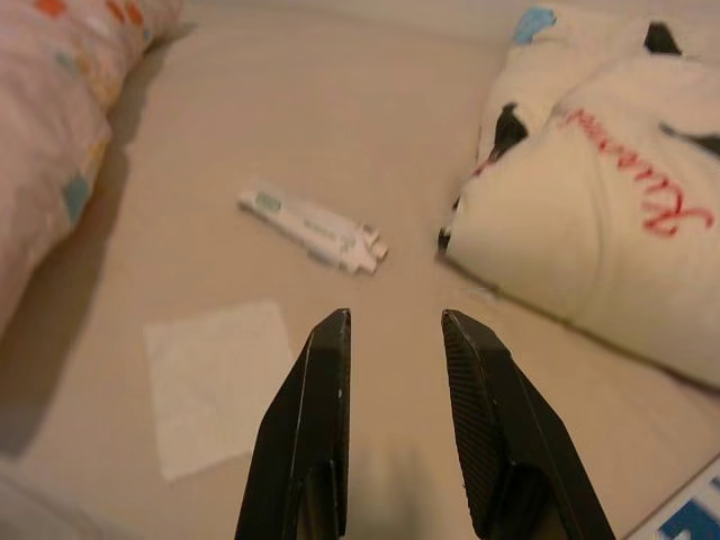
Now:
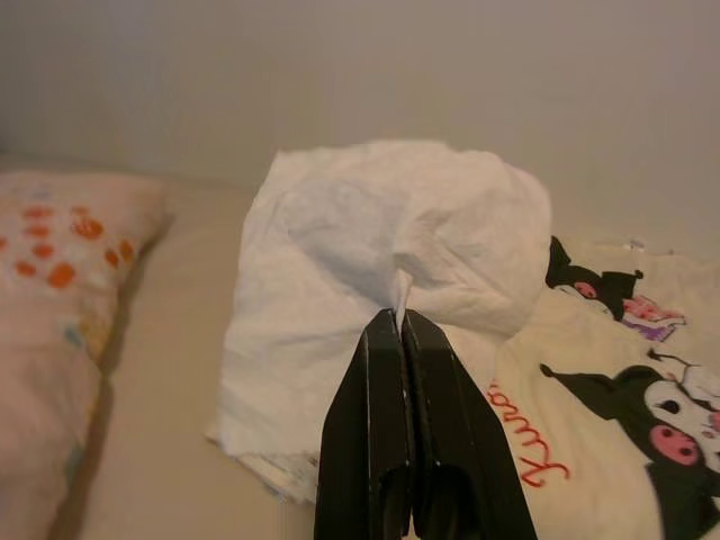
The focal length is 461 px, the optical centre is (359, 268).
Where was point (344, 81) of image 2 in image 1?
out of view
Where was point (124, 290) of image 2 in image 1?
[139, 76]
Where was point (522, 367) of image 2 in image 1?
[636, 120]
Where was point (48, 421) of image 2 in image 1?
[37, 133]
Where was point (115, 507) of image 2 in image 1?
[134, 262]
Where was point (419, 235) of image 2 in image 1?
out of view
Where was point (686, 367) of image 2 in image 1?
out of view
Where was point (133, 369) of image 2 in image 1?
[151, 143]
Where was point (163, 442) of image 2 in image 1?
[188, 208]
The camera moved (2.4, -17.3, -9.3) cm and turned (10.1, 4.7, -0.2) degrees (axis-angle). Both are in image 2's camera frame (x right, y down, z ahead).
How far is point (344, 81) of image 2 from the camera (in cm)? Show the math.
Same point in image 1: out of view, so can't triangulate
Estimated depth ≈ 86.4 cm
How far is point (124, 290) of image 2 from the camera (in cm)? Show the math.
Same point in image 1: (139, 76)
Lens distortion: small
With the camera's turn undone = (139, 76) rotated by (-10.1, -4.7, 0.2) degrees = (105, 159)
Disparity in y = 159 - 290 = -131 px
Pixels from centre = 159 - 268 = -109 px
Depth = (focal length · move down - pixels from centre · move ahead) / disparity = (461 · (-17.3) - (-109) · (-9.3)) / (-131) = (-7975.3 - 1013.7) / (-131) = -8989 / (-131) = 68.6 cm
